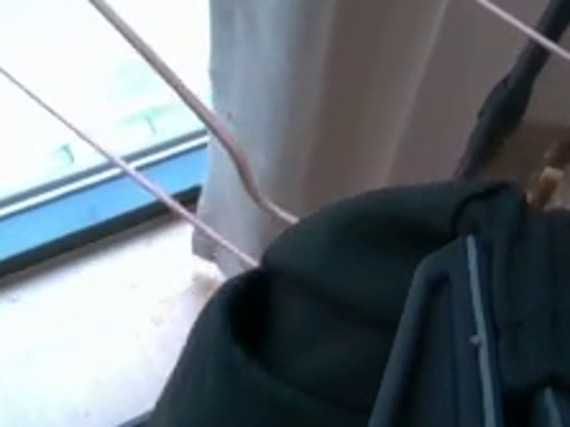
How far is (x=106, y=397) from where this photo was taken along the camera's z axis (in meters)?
1.345

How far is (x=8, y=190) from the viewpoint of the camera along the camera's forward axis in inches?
57.24

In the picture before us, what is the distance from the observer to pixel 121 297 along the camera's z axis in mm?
1431

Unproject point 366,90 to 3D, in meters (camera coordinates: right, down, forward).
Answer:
(0.100, -0.145, 1.016)

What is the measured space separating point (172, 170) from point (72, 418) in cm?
44.0

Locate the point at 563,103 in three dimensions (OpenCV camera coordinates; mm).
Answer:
(424, -170, 1248)

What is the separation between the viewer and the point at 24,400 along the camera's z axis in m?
1.335

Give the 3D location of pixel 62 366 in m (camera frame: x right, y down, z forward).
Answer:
(-0.340, 0.243, 1.366)

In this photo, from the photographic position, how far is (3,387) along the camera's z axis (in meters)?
1.344

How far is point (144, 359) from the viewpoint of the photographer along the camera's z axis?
1.379m

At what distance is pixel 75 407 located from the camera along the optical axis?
1.334 metres

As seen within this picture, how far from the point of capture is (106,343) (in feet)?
4.556

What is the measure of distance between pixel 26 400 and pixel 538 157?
906 millimetres

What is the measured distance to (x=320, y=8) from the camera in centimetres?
83.5
